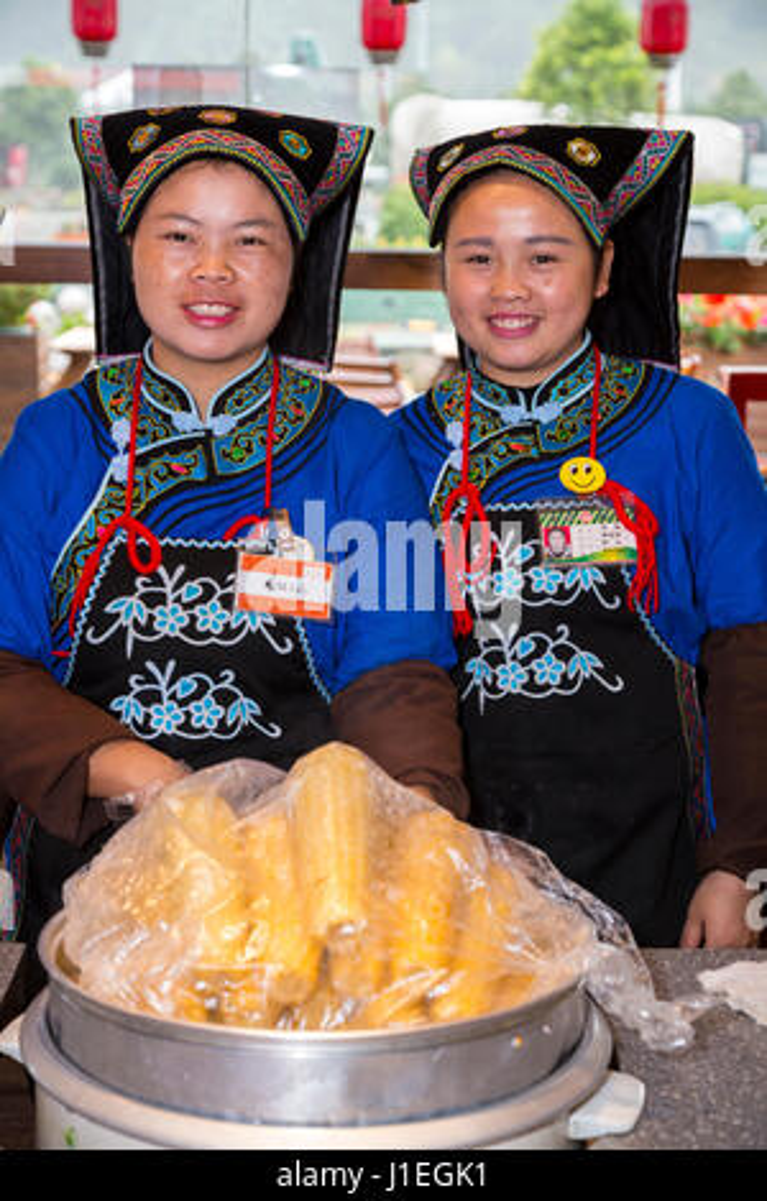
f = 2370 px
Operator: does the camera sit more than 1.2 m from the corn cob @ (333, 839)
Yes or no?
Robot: Yes.
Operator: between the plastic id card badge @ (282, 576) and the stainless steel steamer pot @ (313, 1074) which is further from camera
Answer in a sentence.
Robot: Between the plastic id card badge @ (282, 576) and the stainless steel steamer pot @ (313, 1074), the more distant from the lens is the plastic id card badge.
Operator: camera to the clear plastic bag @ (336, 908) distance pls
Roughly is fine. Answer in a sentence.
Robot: Relative to the camera, the clear plastic bag @ (336, 908) sits at a depth of 1.6 m.
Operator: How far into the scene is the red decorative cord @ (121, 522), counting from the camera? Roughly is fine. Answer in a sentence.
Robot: Along the camera's viewing axis, the red decorative cord @ (121, 522) is 2.4 m out.
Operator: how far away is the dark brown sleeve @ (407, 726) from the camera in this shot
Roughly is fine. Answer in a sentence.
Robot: In this image, the depth of the dark brown sleeve @ (407, 726) is roughly 2.3 m.
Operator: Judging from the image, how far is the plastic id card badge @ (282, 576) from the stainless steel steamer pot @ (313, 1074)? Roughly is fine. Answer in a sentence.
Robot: The vector from the plastic id card badge @ (282, 576) to the stainless steel steamer pot @ (313, 1074) has a length of 0.9 m.
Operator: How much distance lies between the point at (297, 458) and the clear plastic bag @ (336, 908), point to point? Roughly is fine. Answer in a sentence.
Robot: Between the point at (297, 458) and the clear plastic bag @ (336, 908), the distance is 0.9 m.
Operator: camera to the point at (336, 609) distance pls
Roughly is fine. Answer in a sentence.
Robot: The camera is separated from the point at (336, 609) by 2.4 m.
